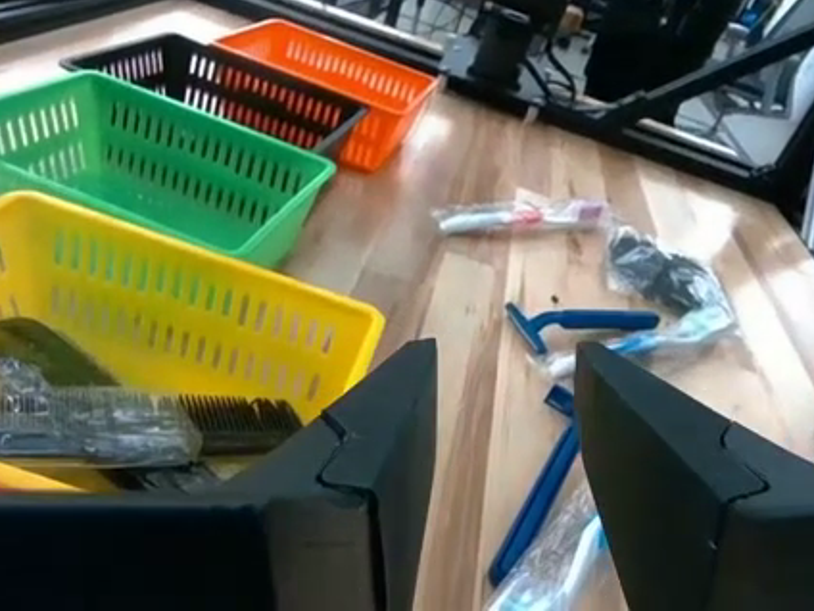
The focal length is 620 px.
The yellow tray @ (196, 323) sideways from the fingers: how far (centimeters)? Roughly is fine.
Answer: left by 12 cm
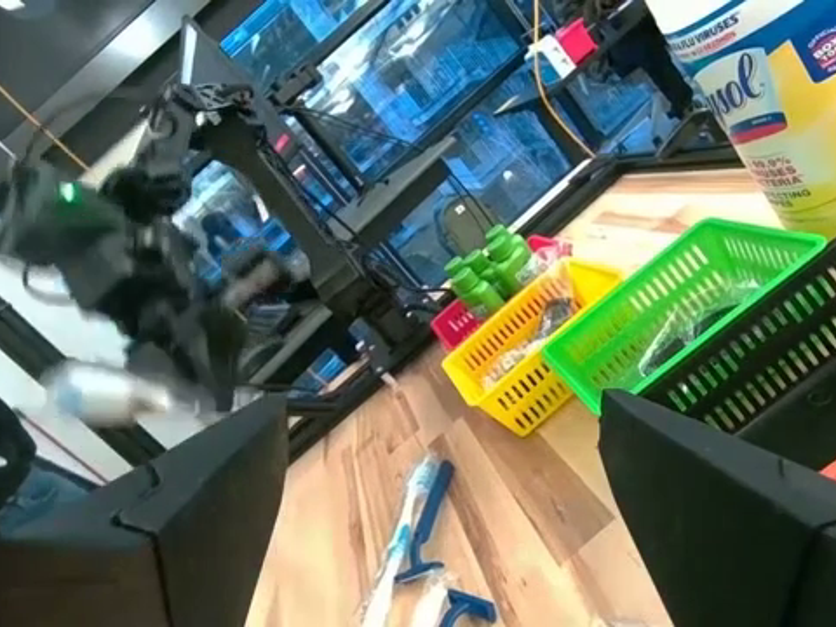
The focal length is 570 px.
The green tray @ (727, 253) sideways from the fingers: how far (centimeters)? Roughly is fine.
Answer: right by 22 cm
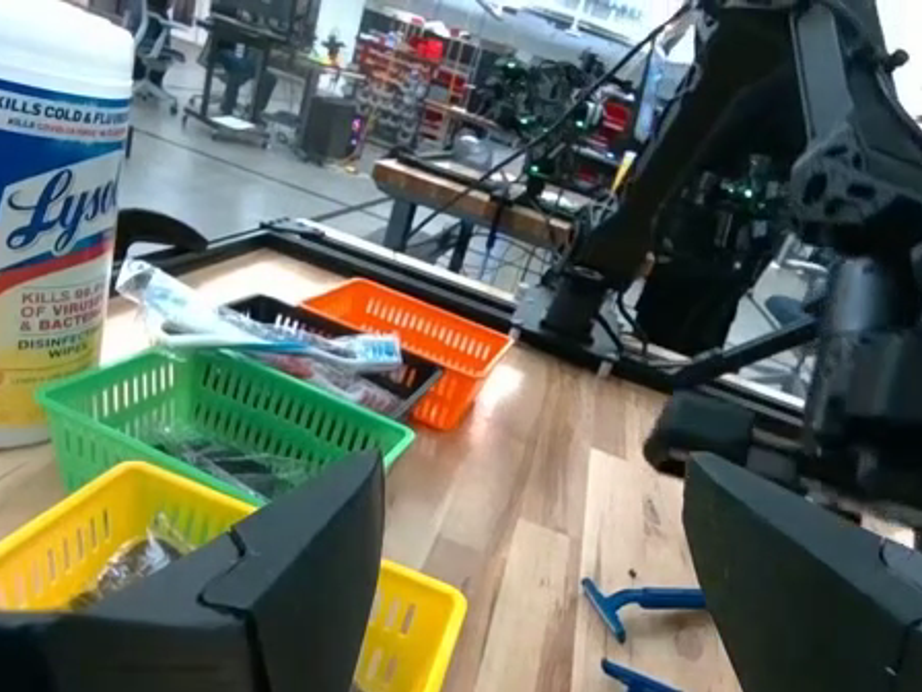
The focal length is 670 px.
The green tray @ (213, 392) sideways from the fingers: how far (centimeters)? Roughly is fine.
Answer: left by 17 cm
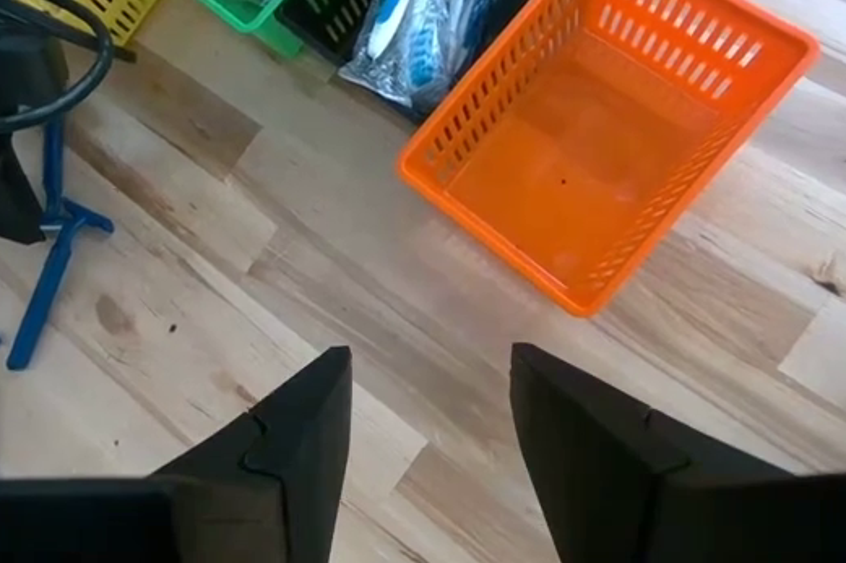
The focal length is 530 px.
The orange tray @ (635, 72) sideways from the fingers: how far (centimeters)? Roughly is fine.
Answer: right by 12 cm
